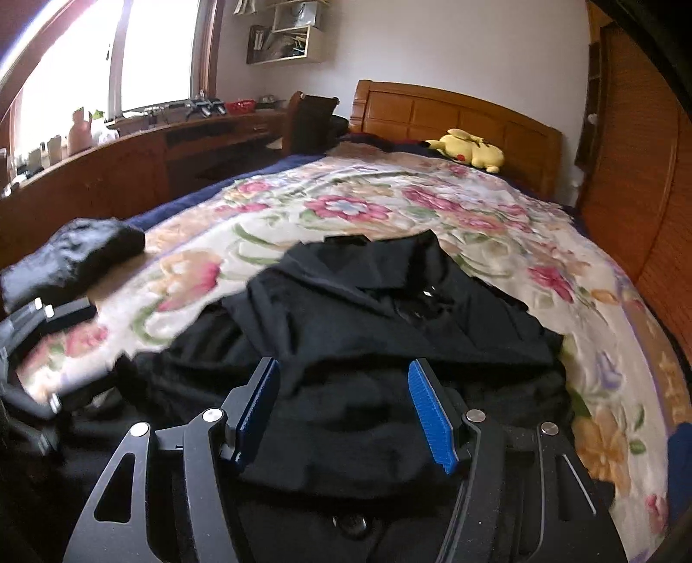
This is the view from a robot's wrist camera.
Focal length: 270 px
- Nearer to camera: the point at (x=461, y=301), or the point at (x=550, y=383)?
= point at (x=550, y=383)
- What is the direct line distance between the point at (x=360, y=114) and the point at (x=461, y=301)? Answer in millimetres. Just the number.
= 1713
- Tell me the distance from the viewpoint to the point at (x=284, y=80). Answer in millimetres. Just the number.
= 1591
